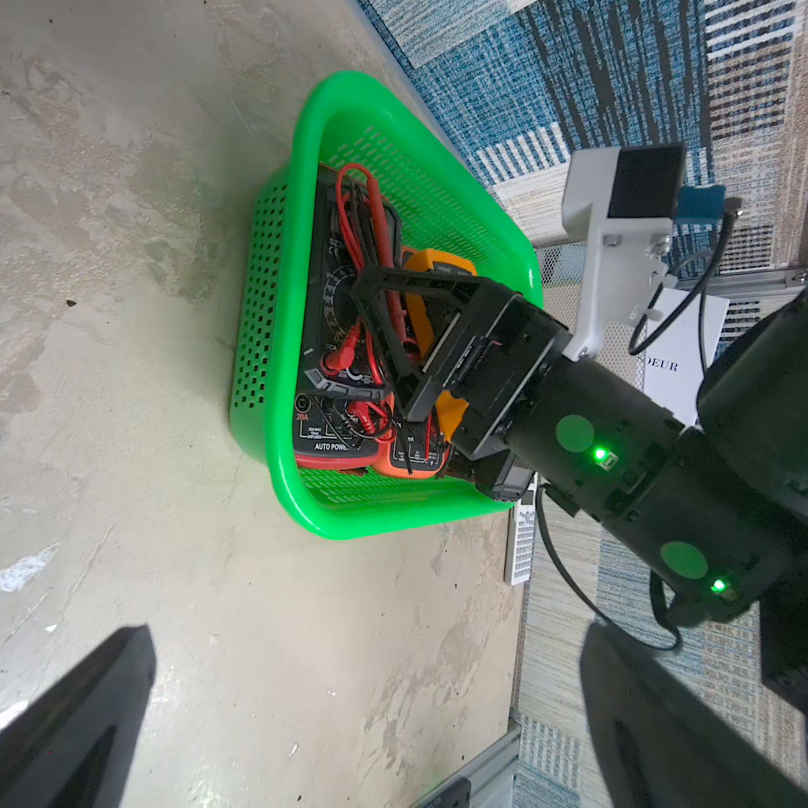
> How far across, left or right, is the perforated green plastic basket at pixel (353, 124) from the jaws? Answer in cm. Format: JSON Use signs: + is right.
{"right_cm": -1.1}
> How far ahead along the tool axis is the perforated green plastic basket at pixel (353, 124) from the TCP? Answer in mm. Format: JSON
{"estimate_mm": 269}
